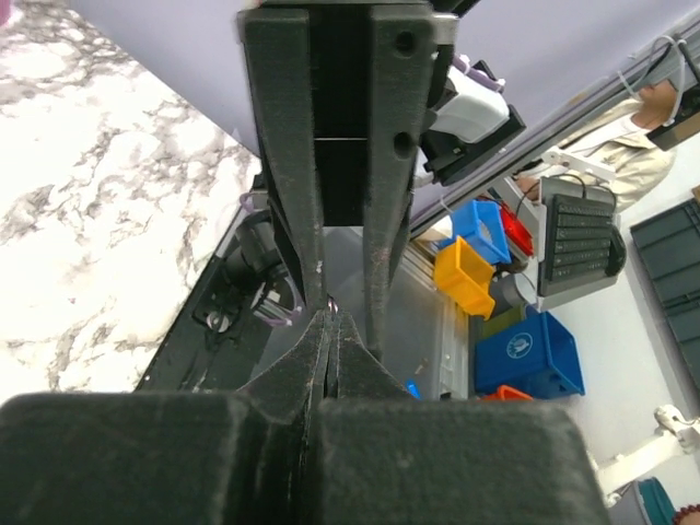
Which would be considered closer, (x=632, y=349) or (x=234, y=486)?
(x=234, y=486)

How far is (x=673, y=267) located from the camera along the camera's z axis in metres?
2.19

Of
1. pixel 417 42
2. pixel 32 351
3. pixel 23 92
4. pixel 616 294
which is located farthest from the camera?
pixel 616 294

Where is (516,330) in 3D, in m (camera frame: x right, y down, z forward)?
(0.925, 0.356, 2.412)

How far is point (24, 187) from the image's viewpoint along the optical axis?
1.635 ft

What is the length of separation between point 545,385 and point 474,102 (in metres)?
2.14

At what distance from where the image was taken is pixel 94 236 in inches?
20.80

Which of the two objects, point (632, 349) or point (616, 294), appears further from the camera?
point (616, 294)

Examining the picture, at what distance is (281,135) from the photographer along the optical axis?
5.87 inches

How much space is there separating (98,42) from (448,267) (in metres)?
0.79

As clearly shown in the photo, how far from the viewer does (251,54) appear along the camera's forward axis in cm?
13.7

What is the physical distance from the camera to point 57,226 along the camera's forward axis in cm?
50.4

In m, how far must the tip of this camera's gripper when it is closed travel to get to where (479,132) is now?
0.39

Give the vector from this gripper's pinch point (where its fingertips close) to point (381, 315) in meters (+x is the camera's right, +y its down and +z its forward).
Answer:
(0.017, -0.001, 0.009)

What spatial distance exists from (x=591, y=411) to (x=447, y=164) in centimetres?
216.5

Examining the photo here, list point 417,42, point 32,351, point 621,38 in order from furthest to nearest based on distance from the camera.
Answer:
point 621,38 → point 32,351 → point 417,42

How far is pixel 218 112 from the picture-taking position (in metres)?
0.79

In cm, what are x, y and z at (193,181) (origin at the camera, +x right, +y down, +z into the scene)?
(-25.2, -13.7, 67.3)

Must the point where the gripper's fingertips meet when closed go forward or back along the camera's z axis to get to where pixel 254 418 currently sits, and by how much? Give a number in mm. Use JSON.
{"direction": "back", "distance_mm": 109}

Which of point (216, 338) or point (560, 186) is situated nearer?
point (216, 338)

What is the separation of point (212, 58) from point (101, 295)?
446mm

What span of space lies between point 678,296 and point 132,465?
2.63m

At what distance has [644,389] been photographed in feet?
6.67

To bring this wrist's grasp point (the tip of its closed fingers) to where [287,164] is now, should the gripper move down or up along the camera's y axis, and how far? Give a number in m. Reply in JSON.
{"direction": "up", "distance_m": 0.055}

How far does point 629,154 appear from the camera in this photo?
1.48m

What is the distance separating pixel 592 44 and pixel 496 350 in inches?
80.31

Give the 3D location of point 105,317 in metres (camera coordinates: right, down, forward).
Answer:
(-0.289, 0.058, 0.496)
